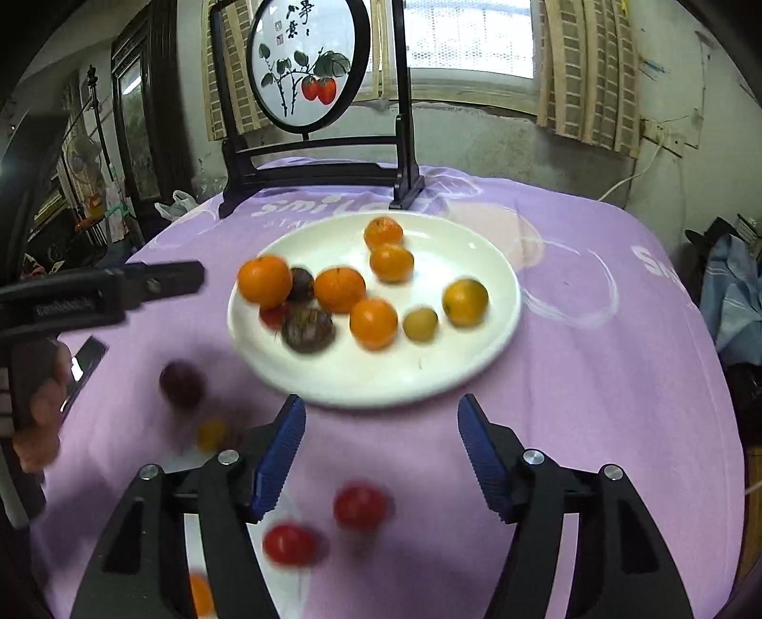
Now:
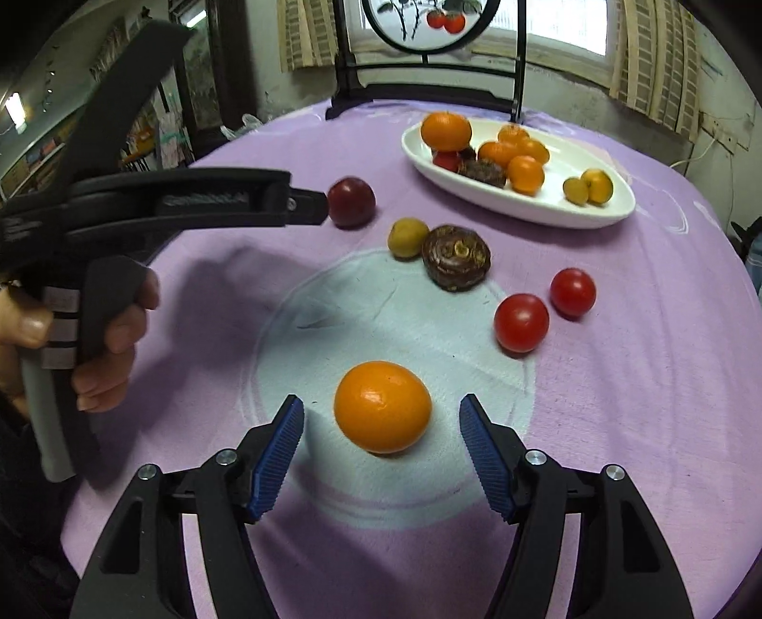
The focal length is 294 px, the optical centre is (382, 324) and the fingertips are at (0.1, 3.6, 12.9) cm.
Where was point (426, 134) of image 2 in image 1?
[242, 291]
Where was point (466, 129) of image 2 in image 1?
[284, 278]
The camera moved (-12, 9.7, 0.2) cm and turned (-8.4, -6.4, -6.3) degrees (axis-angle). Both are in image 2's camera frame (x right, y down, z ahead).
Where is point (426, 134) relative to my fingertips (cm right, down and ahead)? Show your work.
In image 1: (242, 291)
Lens distortion: too large to triangulate
Depth by eye ≈ 21.7 cm
Right of the camera ≈ 3.8 cm
Down from the camera ≈ -16.6 cm
Offset = (right, down, depth) − fingertips = (3.8, -16.6, 21.7) − (0.1, 3.6, 12.9) = (3.7, -20.2, 8.8) cm
Between the fingers? no
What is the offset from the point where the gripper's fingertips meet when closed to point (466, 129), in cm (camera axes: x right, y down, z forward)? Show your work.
In image 1: (284, 278)
Lens distortion: too large to triangulate
Depth by eye ≈ 20.6 cm
Right of the camera ≈ 7.3 cm
Down from the camera ≈ -16.9 cm
Offset = (right, down, depth) − fingertips = (7.3, -16.9, 20.6) − (0.1, 3.6, 12.9) = (7.2, -20.5, 7.7) cm
Between the fingers? no
